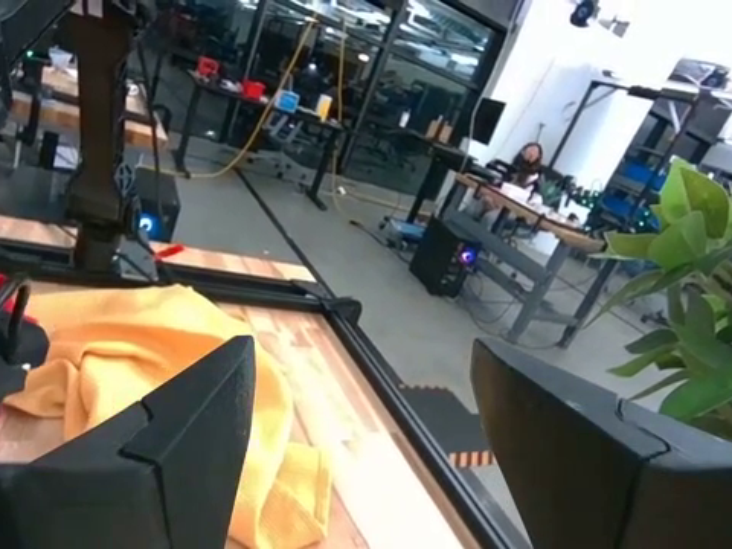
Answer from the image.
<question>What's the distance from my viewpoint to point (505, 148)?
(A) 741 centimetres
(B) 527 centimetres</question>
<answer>B</answer>
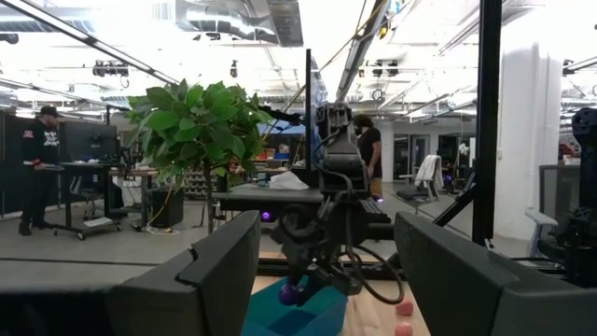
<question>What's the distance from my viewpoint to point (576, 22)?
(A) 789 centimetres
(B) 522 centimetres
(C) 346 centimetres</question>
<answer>C</answer>
